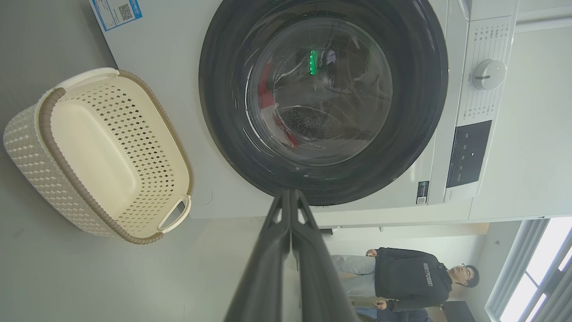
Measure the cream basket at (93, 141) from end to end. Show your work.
Real span ≈ 26.6 cm
Edge pixels: (54, 88), (162, 235)
Span in the image = √((162 − 54)² + (235 − 88)²) = 182 px
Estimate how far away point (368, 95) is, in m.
0.435
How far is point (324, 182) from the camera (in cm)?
48.2
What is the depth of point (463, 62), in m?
0.367
